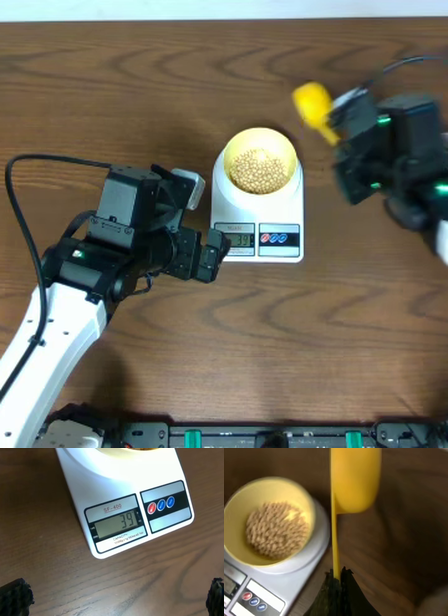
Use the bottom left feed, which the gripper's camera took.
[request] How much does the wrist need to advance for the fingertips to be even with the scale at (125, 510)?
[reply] About 14.0 cm along the axis.
